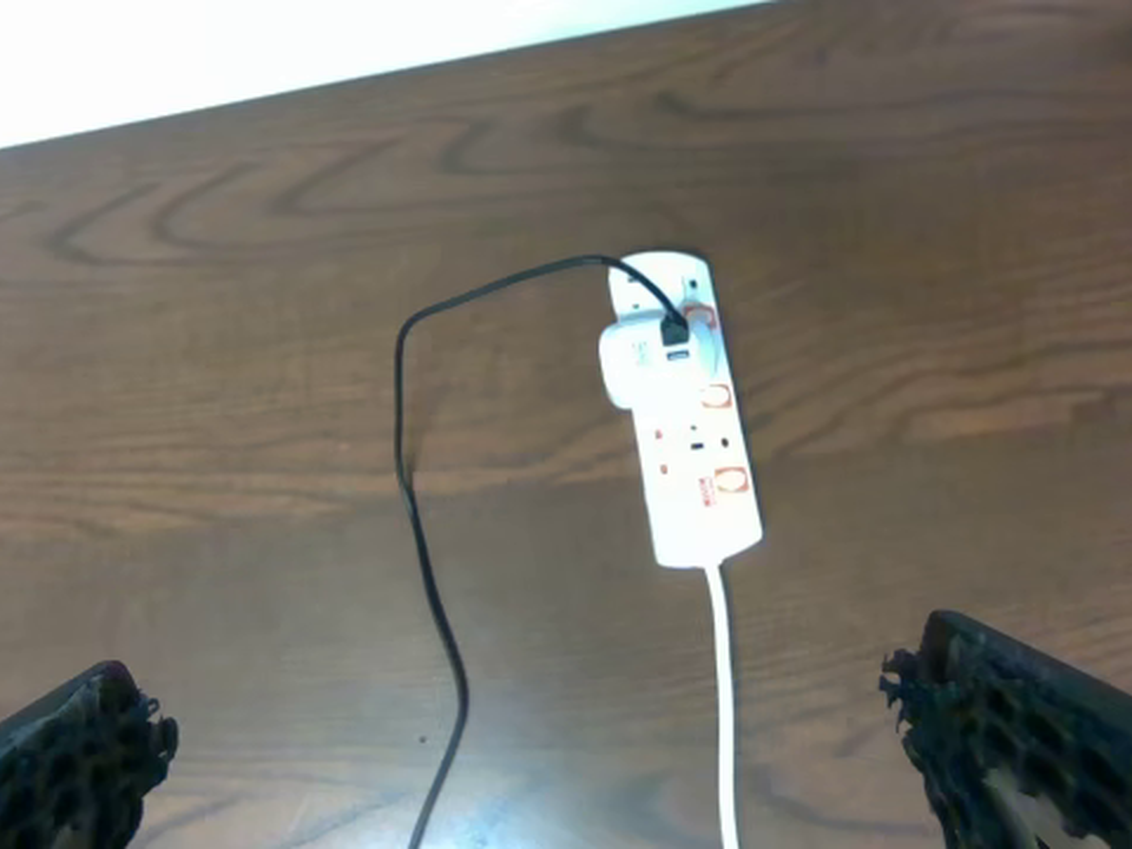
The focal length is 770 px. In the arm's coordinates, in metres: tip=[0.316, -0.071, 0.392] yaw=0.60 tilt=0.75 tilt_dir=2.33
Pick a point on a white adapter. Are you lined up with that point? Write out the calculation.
White adapter: pixel (673, 385)
Where the gripper would land if lowered vertically: (593, 673)
Error right in the image ≈ 0.054 m
Error up in the image ≈ 0.168 m
Image right, in the arm's axes = (cos(yaw), sin(yaw)) = (cos(0.60), sin(0.60)) = (0.825, 0.565)
Image up, in the arm's axes = (-sin(yaw), cos(yaw)) = (-0.565, 0.825)
Move = error right × image right + error up × image up = 0.054 × (0.825, 0.565) + 0.168 × (-0.565, 0.825) = (-0.050, 0.169) m
New position = tip + move = (0.316, -0.071) + (-0.050, 0.169) = (0.266, 0.098) m
Length of the move = √((-0.050)² + 0.169²) = 0.176 m
Lined up (within 0.02 m)? 0.176 ≥ 0.02, so no
